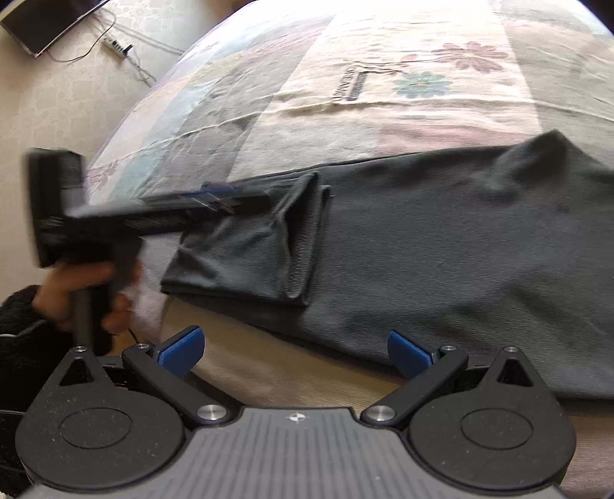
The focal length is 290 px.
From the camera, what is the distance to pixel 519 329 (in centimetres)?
13.4

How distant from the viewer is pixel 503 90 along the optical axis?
8.31 inches

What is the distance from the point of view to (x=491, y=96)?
0.710ft

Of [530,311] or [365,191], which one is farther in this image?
[365,191]

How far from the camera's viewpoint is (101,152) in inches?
32.46

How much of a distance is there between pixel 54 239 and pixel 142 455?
0.597ft

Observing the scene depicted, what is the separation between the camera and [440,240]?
7.11 inches

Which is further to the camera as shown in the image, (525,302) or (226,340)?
(226,340)

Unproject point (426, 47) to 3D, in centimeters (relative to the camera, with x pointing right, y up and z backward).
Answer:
(18.5, 31.3, -29.3)

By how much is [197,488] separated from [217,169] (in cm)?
36.6

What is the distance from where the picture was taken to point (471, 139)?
20.9 cm

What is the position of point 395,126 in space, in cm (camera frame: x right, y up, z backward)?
(9.8, 13.9, -25.4)

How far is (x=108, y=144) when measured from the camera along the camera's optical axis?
0.820 meters

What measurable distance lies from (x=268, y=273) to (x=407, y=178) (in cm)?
13.7

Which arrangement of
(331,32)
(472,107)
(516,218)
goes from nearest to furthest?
(516,218) < (472,107) < (331,32)

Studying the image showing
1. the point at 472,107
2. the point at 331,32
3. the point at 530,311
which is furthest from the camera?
the point at 331,32

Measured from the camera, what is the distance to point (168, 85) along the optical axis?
0.761m

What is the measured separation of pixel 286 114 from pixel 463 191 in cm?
24.9

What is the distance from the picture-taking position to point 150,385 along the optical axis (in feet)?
0.215

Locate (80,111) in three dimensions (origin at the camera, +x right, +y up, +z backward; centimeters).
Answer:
(-124.4, 86.8, -108.4)

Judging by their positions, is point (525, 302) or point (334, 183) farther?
point (334, 183)

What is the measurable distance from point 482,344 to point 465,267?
5.2 cm

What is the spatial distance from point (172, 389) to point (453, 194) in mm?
213
